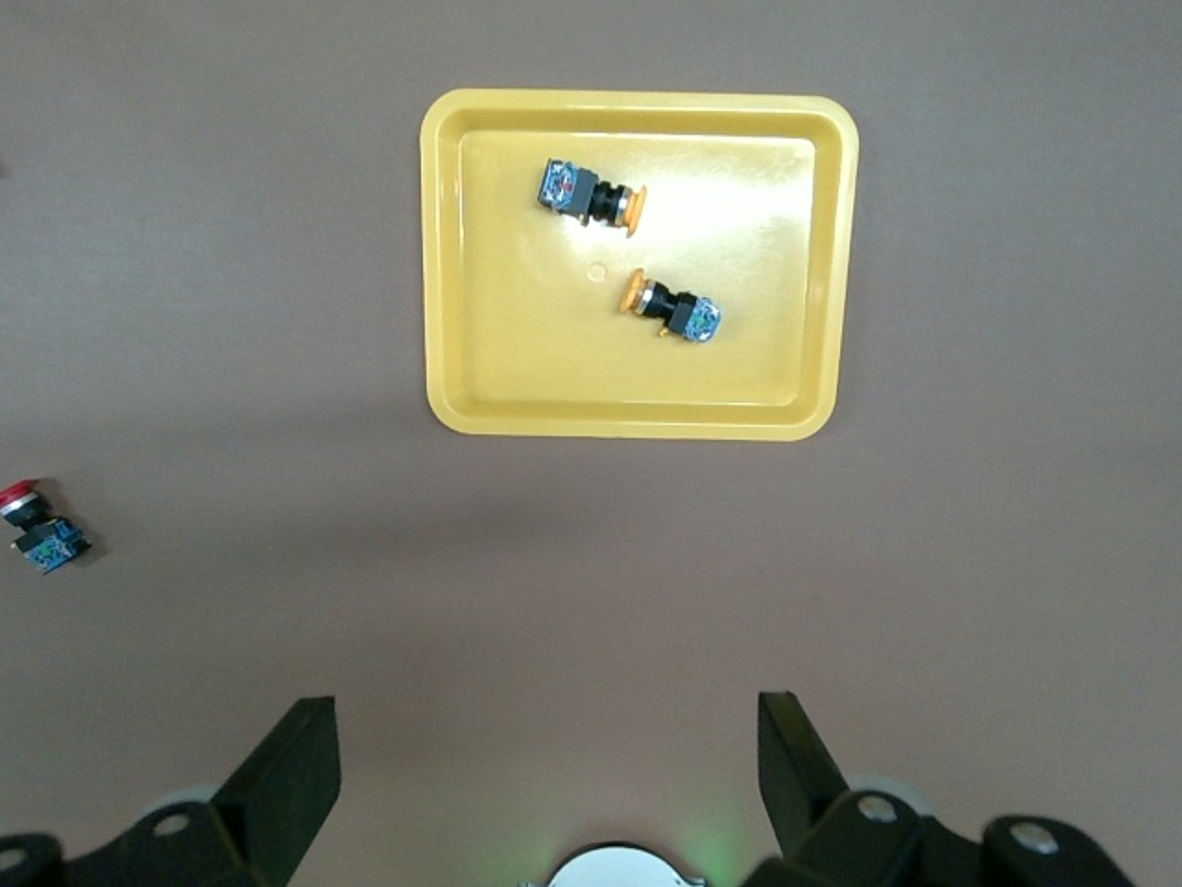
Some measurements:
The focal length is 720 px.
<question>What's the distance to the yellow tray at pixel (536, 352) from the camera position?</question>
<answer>Its depth is about 23.6 inches.</answer>
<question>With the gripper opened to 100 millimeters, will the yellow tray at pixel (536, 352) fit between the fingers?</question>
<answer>No</answer>
